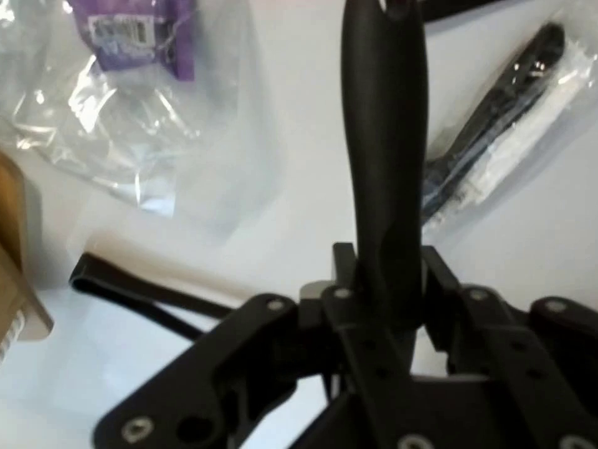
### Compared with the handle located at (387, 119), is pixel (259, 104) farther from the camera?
yes

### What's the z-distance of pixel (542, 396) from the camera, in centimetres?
8.1 cm

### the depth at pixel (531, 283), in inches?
14.7 in

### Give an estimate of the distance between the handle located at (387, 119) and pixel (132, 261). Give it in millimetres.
277 mm

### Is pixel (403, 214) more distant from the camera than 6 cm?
yes

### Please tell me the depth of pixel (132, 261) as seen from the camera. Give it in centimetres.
35.2 cm

